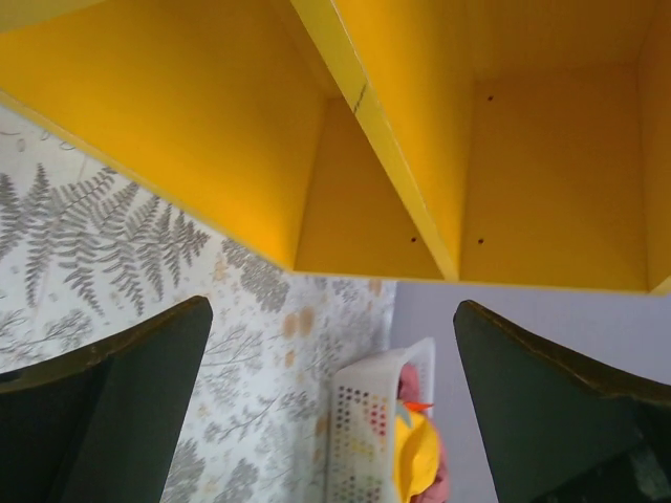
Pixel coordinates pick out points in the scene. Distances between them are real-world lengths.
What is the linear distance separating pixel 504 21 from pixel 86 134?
1.170ft

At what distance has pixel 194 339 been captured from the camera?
0.136 m

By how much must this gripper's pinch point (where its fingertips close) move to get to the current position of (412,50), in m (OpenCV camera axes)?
(0.041, -0.121, 0.051)

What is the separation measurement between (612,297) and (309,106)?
68.8 centimetres

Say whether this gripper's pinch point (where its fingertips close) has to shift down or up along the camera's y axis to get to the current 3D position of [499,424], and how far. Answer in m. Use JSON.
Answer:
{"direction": "down", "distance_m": 0.026}

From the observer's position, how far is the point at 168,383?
0.116 m

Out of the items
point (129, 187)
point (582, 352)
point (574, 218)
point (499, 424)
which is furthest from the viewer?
point (582, 352)

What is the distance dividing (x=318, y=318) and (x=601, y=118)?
0.379 m

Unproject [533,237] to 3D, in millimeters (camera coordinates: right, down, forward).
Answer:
(175, -18, 364)

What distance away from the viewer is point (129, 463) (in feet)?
0.314

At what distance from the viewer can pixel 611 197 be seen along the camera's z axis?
1.132ft

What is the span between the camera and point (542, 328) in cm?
80.7

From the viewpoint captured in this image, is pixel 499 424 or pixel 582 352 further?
pixel 582 352

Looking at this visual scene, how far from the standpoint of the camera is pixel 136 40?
0.853ft

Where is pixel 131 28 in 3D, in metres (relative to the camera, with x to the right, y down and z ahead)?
(-0.131, -0.145, 0.256)

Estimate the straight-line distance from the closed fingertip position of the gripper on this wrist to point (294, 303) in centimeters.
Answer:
33.9

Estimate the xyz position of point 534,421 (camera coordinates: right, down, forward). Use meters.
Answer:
(0.043, 0.036, 0.088)

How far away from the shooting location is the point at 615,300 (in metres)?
0.774

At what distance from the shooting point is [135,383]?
0.323 feet

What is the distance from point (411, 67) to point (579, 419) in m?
0.177

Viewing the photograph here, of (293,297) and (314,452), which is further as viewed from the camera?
(314,452)

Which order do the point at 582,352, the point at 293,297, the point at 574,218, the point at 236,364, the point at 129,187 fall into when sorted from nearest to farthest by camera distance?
the point at 129,187 → the point at 574,218 → the point at 236,364 → the point at 293,297 → the point at 582,352

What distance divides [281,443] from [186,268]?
0.844 feet

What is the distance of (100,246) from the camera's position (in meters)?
0.256

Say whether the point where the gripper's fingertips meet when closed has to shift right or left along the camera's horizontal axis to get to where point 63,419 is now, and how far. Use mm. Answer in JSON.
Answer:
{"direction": "left", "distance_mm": 46}

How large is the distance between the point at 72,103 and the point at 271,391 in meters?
0.328

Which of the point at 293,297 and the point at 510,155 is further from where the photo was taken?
the point at 293,297
